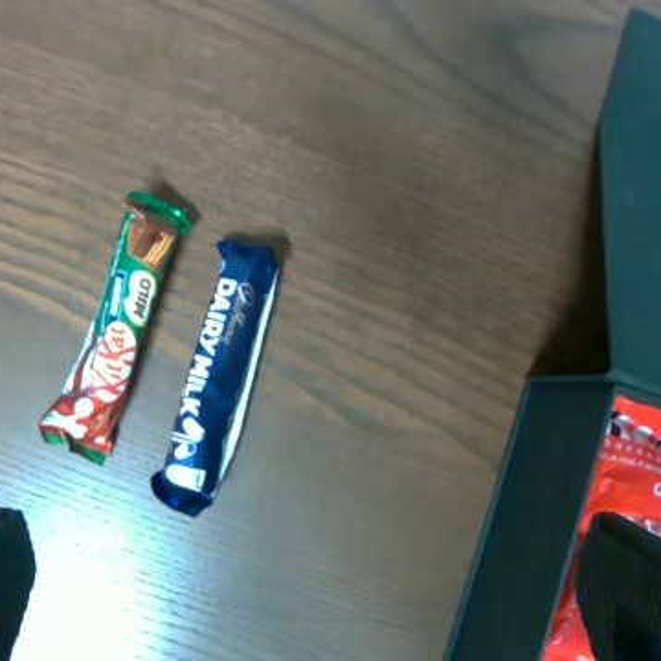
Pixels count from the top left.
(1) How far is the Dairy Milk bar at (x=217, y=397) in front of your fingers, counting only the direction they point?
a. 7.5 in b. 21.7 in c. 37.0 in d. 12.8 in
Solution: a
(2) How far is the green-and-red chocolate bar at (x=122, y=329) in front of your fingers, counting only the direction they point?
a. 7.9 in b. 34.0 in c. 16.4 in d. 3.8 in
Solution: a
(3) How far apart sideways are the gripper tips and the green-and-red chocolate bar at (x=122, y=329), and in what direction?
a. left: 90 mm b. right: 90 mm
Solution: a
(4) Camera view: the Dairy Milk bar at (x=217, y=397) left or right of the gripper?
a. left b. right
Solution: a
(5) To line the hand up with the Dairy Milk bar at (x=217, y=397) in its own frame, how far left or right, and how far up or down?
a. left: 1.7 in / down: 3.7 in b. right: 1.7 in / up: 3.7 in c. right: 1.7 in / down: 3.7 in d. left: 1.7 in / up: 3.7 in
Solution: a
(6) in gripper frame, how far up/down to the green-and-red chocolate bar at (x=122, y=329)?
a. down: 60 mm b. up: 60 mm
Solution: a
